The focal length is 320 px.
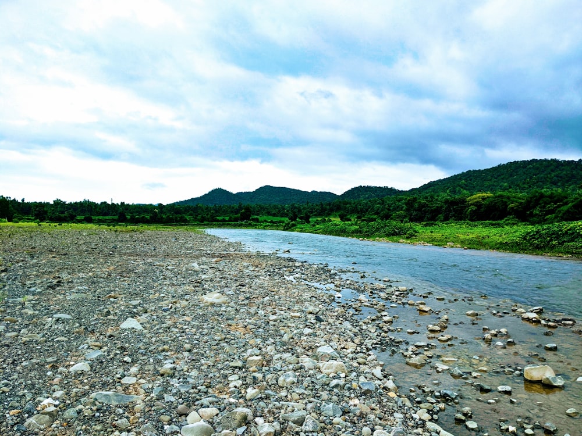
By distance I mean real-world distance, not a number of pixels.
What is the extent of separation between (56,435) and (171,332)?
13.4 ft

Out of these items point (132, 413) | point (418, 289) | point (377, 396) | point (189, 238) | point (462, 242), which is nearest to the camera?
point (132, 413)

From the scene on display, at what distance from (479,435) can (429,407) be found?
860 mm

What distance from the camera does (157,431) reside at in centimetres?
464

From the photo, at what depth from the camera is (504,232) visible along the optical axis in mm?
42812

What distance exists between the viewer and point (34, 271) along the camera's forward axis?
616 inches

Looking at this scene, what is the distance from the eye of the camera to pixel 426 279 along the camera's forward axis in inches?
763

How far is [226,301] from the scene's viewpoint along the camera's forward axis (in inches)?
467

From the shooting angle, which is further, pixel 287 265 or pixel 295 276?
pixel 287 265

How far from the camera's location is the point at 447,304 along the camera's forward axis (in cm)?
1371

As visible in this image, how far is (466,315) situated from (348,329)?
517 cm

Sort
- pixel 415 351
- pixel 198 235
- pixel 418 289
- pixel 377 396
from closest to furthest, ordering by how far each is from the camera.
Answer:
pixel 377 396 → pixel 415 351 → pixel 418 289 → pixel 198 235

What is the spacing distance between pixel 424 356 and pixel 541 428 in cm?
294

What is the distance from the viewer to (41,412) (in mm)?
4758

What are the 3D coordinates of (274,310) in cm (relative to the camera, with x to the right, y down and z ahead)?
(-56, 325, 1120)

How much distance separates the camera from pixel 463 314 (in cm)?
1207

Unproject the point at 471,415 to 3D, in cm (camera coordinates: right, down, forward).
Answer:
(320, 351, 569)

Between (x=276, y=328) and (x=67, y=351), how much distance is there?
5.08 metres

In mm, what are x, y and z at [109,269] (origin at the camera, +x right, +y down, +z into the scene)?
(-9809, 2787, 17328)

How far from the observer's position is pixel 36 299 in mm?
10609

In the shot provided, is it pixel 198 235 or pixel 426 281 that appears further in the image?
pixel 198 235

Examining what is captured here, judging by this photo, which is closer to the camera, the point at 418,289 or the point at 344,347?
the point at 344,347

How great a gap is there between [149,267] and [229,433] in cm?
1602
